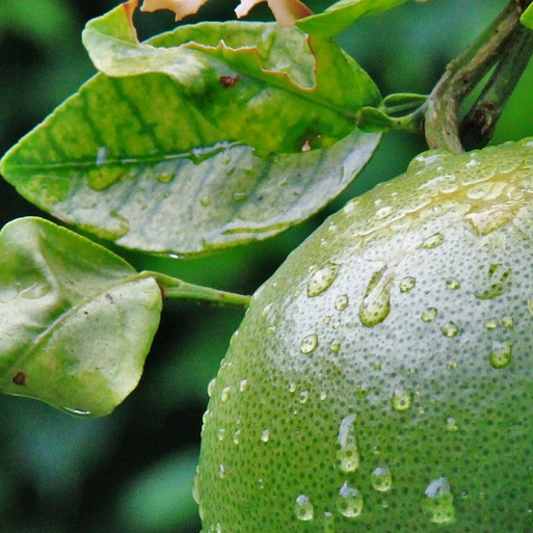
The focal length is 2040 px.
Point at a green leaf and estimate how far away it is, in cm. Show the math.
Position in the image: (197, 137)
Endpoints: (0, 169), (378, 100)
Size in the image = sqrt((378 - 0)^2 + (169 - 100)^2) = 384 px
Actual size ≈ 5.0 cm
Depth = focal length * actual size / size in the image = 2040 * 5.0 / 384 = 26.6 cm
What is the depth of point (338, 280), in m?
0.246
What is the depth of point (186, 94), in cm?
26.1
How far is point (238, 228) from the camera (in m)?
0.266
